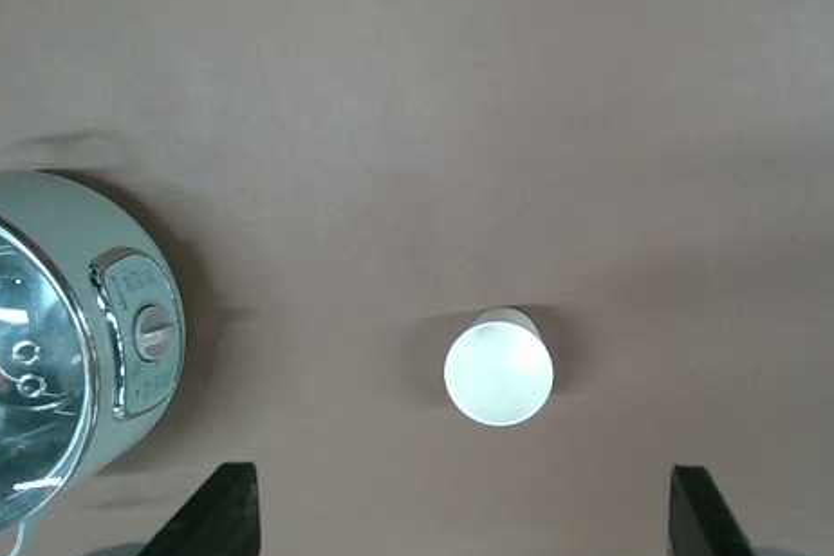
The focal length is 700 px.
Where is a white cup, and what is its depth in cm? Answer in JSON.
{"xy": [499, 367], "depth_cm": 49.0}
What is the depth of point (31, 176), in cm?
52.4
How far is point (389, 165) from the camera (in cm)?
56.0
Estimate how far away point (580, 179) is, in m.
0.556
